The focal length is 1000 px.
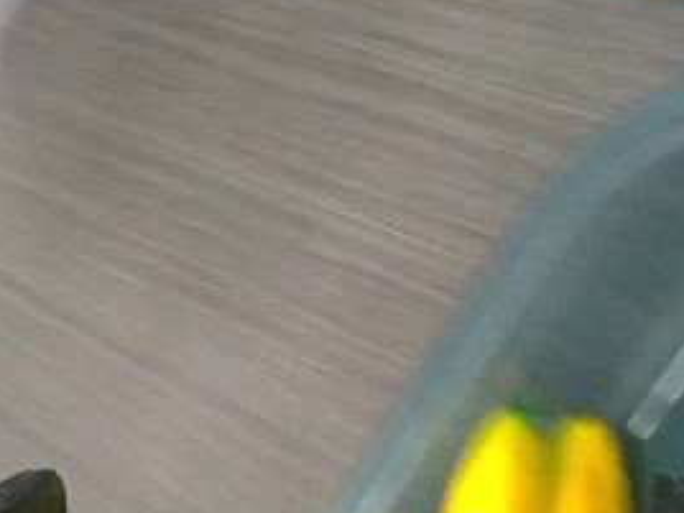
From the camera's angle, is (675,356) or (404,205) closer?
(675,356)

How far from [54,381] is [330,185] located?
0.604 ft

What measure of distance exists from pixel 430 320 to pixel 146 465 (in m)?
0.16

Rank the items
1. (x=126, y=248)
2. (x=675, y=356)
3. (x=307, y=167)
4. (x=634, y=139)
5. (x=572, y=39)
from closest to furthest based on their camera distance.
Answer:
(x=634, y=139) → (x=675, y=356) → (x=572, y=39) → (x=307, y=167) → (x=126, y=248)

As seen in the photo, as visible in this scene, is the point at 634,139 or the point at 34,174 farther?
the point at 34,174

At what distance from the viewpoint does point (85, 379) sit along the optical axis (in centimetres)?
49.6

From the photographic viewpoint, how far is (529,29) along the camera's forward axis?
0.40 meters

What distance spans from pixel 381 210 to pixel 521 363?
0.13 metres

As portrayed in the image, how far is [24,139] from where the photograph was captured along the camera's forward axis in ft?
1.81

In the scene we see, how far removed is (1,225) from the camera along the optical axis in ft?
1.80

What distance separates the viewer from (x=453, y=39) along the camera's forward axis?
416 millimetres

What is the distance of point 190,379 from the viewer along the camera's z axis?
0.46 meters

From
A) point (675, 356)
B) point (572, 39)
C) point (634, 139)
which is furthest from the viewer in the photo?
point (572, 39)

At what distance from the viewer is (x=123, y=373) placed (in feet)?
1.58

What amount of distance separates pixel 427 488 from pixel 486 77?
172 mm

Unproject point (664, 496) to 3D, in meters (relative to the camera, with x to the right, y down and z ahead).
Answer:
(0.046, 0.034, 0.137)

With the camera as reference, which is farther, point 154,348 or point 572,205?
point 154,348

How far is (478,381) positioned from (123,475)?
23.0 centimetres

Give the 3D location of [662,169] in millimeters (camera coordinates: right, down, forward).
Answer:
(92, -25, 290)

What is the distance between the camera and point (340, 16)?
1.473ft

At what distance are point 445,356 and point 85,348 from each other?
25.1 cm

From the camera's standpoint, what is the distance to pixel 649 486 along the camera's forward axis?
336 mm

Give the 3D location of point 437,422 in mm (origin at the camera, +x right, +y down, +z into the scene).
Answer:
(30, 52, 310)
